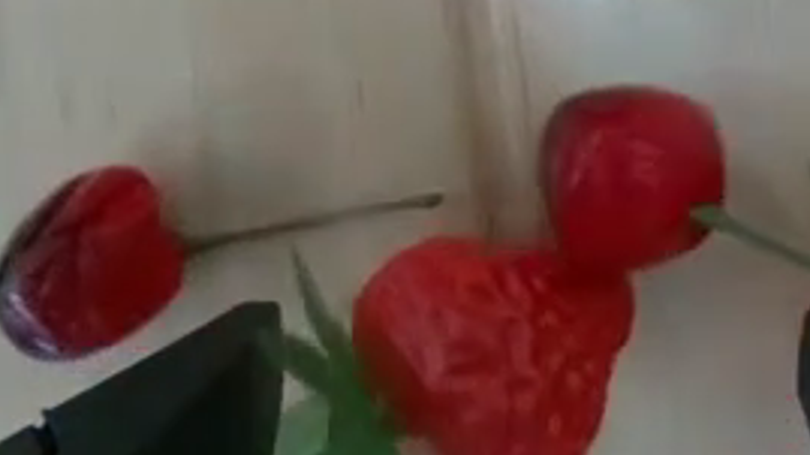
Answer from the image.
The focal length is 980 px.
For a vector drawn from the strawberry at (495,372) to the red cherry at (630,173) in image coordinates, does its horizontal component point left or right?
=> Right.
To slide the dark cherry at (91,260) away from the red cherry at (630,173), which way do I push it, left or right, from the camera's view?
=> Left.
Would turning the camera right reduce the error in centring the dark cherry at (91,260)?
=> No.
